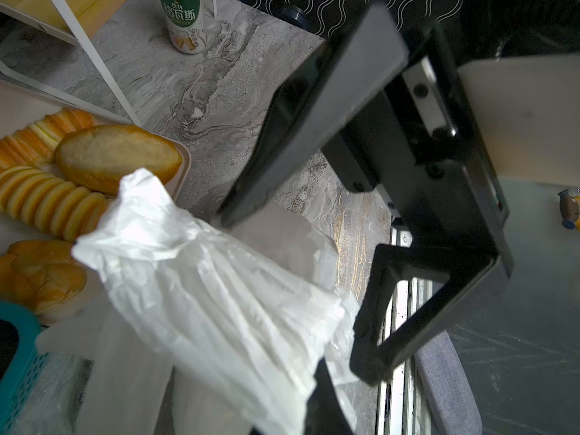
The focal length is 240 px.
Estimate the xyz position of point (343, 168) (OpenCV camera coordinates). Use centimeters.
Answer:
(3.0, -2.7, 13.5)

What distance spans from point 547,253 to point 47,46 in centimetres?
103.5

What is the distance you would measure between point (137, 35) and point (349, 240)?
524 millimetres

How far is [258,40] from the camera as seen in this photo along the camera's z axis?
0.504 metres

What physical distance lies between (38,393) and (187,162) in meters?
0.313

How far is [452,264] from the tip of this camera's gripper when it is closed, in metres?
0.081

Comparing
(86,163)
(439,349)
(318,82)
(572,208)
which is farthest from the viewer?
(572,208)

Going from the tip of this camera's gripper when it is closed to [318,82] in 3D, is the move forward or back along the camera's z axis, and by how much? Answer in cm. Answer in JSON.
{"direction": "back", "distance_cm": 2.4}

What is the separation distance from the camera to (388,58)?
73mm

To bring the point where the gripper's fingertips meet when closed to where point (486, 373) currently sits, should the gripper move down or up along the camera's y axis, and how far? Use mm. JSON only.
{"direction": "down", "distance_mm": 206}

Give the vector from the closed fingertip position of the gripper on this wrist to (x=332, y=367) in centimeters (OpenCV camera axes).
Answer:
(2.2, 3.9, 5.6)

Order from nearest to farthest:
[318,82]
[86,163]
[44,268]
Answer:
[318,82] → [44,268] → [86,163]

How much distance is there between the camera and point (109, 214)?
7.9cm

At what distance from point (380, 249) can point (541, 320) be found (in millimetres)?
568

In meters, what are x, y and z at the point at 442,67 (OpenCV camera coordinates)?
(0.060, -0.055, 0.089)

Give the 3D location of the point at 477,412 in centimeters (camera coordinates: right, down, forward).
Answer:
(27.9, 26.8, 35.9)

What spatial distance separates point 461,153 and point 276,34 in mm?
562

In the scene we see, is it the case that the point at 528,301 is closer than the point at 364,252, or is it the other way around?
the point at 364,252

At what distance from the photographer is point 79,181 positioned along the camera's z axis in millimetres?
339

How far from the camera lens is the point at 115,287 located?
73 mm

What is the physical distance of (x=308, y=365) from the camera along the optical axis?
0.071 meters

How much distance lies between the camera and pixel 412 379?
392mm

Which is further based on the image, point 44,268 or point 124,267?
point 44,268

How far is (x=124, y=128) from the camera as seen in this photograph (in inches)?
13.45

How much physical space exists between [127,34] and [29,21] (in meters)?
0.235

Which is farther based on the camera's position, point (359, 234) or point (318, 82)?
point (359, 234)

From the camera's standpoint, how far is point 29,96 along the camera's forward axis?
15.03 inches
